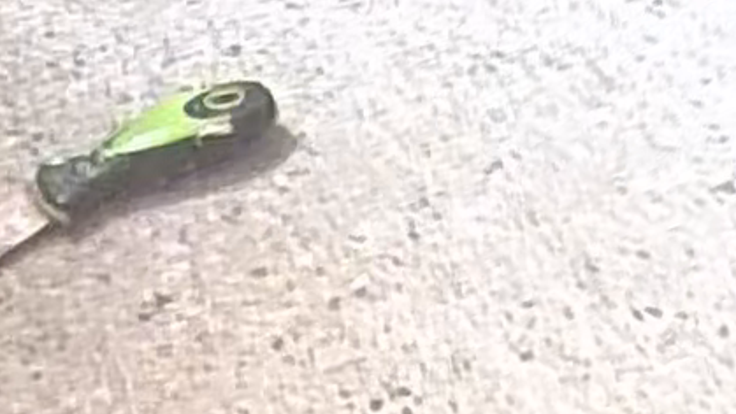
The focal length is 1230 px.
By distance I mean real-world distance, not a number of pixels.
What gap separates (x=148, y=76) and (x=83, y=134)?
0.149ft

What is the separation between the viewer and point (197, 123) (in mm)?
533

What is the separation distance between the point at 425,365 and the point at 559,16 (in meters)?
0.216

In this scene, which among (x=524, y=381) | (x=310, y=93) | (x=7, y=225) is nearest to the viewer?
(x=524, y=381)

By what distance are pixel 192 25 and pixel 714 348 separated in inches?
11.75

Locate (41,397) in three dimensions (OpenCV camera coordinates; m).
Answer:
(-0.128, 0.075, 0.476)

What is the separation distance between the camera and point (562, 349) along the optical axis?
481mm

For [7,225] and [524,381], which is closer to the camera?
[524,381]

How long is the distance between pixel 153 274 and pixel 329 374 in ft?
0.294

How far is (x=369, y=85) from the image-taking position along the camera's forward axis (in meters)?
0.582

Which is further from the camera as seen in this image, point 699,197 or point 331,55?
point 331,55

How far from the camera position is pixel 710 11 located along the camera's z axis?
60.7 centimetres

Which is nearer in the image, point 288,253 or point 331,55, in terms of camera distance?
point 288,253

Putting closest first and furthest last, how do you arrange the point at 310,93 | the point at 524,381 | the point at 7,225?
the point at 524,381 < the point at 7,225 < the point at 310,93

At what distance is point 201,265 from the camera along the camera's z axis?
0.514 metres

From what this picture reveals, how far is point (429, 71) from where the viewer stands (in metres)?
0.589

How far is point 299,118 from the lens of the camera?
56.8cm

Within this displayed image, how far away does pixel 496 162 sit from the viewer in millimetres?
548

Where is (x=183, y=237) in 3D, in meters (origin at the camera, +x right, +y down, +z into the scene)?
(-0.079, 0.013, 0.524)

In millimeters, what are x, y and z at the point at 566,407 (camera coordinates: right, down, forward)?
(75, 76, 464)

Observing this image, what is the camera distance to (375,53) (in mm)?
598

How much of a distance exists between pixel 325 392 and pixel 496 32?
218 millimetres

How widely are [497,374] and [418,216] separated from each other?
0.085 m
